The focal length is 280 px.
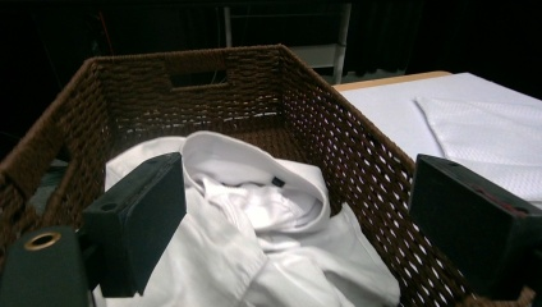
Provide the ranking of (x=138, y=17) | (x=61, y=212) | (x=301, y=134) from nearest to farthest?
1. (x=61, y=212)
2. (x=301, y=134)
3. (x=138, y=17)

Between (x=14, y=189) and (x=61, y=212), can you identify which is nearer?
(x=14, y=189)

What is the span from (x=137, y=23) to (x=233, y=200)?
1.59 meters

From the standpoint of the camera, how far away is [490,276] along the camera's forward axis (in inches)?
2.60

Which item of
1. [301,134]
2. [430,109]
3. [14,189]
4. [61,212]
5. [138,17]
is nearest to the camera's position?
[14,189]

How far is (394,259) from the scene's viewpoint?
0.21 m

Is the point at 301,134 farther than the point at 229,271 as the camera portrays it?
Yes

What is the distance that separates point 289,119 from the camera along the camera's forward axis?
420 mm

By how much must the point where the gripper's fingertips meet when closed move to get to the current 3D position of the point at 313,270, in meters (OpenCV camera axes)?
(0.020, 0.075, 0.082)

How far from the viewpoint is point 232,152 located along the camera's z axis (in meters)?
0.26

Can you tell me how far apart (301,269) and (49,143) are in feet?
0.73

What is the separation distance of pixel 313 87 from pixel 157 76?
8.49 inches

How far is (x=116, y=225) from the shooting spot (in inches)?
2.37

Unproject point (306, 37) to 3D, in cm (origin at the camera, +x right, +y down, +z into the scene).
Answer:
(22.2, -73.9, 176.2)

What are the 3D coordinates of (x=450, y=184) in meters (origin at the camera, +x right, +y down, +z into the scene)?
(0.051, 0.009, 0.078)

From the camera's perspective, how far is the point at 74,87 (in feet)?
0.95

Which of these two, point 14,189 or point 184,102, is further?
point 184,102

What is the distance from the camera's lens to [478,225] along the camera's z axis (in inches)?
2.70

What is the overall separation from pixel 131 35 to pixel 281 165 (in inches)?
64.19

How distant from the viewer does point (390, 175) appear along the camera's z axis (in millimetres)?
206

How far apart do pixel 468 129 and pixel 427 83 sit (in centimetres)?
19.9

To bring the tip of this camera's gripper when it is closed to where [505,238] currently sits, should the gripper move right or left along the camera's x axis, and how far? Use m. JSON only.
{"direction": "right", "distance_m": 0.043}

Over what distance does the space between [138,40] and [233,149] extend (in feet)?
5.17

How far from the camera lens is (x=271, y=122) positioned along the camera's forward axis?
1.478ft

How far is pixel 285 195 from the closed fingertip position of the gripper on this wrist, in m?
0.14

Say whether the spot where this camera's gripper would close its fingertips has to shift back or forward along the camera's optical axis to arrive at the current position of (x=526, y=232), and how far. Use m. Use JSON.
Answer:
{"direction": "back", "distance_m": 0.053}

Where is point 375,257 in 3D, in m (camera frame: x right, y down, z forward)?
(0.086, 0.086, 0.228)
